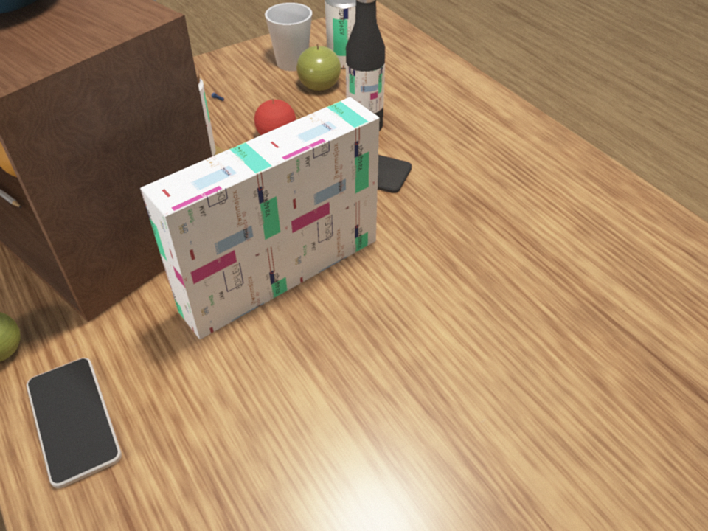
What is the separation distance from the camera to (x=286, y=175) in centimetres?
72.9

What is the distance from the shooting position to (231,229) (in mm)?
725

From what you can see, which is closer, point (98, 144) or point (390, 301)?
point (98, 144)

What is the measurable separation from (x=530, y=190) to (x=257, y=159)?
454 millimetres

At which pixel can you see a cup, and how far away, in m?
[289,35], 1.161 m

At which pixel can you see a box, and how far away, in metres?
[267,214], 0.746 metres

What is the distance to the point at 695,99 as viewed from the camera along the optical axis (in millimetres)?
2262

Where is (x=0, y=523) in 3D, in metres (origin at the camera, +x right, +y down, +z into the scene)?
(-0.673, 0.491, 1.272)

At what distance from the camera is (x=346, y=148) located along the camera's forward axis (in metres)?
0.766

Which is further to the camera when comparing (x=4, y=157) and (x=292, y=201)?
(x=4, y=157)

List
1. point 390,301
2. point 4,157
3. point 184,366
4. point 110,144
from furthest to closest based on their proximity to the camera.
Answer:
point 4,157, point 390,301, point 184,366, point 110,144

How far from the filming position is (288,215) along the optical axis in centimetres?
77.1

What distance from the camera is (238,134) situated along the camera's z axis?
3.568ft

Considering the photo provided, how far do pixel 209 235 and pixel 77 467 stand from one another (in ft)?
0.890

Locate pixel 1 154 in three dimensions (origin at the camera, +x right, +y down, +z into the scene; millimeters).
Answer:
(-498, -157, 943)

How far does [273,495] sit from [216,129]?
0.642 metres

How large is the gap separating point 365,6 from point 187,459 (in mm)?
649

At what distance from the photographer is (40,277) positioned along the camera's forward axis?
862 mm

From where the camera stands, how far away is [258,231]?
0.754 metres
